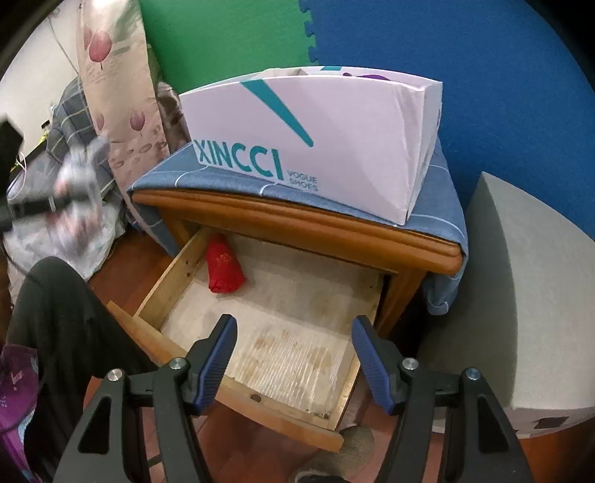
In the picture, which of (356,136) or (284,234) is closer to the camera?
(356,136)

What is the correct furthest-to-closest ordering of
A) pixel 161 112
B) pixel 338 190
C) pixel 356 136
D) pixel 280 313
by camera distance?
pixel 161 112
pixel 280 313
pixel 338 190
pixel 356 136

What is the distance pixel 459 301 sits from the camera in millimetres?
299

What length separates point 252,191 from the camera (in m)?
0.215

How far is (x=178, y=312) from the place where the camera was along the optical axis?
40.0 cm

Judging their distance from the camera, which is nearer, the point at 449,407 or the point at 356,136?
the point at 449,407

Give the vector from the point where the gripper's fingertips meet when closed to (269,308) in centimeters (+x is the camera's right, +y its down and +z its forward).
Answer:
(-4.3, 5.4, 25.9)

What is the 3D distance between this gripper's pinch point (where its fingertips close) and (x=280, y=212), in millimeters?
114

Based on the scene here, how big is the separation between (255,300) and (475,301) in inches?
14.20

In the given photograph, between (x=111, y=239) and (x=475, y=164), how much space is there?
57.78 inches

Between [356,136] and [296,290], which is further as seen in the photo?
[296,290]

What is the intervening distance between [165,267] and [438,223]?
0.936m

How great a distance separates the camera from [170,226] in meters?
0.397

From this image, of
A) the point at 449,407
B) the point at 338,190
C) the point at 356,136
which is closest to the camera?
the point at 449,407

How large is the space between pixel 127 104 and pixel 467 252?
3.090 feet

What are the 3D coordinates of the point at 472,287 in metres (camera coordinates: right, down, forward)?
(0.268, 0.046, 0.261)

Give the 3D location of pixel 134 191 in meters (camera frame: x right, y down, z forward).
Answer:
(-0.267, -0.109, 0.307)

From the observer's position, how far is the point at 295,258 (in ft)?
1.463

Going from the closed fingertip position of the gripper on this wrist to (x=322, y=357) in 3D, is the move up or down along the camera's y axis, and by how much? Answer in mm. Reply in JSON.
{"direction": "down", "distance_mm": 117}

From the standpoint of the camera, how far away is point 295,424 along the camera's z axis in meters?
0.172

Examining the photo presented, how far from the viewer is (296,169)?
0.201 m

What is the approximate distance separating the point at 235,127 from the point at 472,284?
381mm

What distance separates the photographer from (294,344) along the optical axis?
13.52 inches

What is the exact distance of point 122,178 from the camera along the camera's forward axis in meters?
0.622

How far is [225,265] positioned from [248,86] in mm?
311

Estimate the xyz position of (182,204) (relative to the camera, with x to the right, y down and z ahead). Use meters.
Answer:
(-0.140, -0.067, 0.262)

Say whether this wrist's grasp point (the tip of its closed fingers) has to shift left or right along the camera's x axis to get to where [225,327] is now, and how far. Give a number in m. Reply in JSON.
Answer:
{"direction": "left", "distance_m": 0.033}
